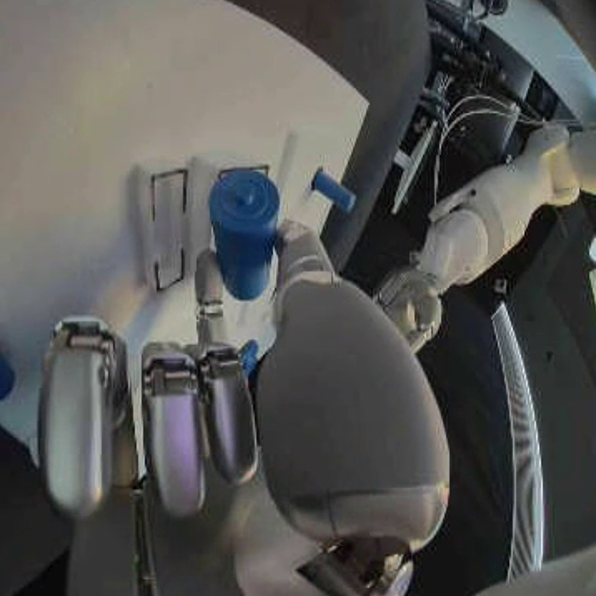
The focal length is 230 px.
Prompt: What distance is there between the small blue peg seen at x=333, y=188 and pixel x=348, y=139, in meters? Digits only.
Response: 0.086

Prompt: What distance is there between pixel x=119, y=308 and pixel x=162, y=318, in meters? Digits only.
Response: 0.037

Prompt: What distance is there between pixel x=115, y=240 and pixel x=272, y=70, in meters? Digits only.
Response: 0.112

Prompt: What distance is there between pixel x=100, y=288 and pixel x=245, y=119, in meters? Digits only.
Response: 0.106

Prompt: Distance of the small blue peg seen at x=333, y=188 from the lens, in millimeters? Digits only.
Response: 208

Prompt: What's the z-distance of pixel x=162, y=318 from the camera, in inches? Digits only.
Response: 5.2

